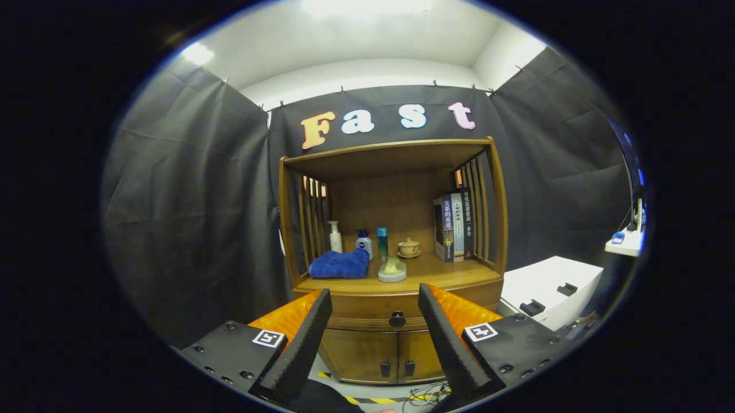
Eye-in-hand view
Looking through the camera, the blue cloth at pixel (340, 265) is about 53.8 cm away.
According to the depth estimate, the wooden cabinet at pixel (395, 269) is 50.4 cm from the camera.
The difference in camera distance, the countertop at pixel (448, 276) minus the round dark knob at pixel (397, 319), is 9.1 cm.
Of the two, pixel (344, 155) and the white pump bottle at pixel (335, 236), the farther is the white pump bottle at pixel (335, 236).
